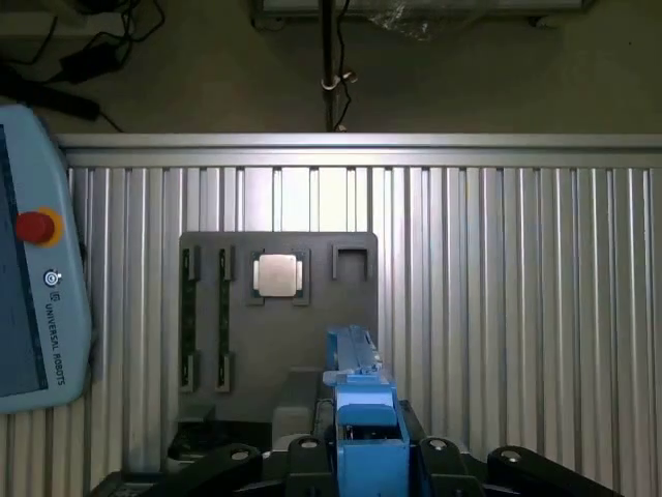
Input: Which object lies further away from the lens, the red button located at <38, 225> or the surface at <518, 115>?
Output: the surface at <518, 115>
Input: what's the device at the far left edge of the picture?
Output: a robot teach pendant
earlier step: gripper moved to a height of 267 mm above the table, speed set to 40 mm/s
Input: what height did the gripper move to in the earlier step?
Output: 267 mm
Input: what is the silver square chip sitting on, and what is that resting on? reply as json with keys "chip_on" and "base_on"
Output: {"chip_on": "dark grey board", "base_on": "grooved metal table"}
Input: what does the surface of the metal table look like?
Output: It's silvery with straight parallel grooves running up and down the picture.
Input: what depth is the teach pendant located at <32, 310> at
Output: 391 millimetres
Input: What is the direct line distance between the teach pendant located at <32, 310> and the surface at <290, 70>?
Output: 1106 millimetres
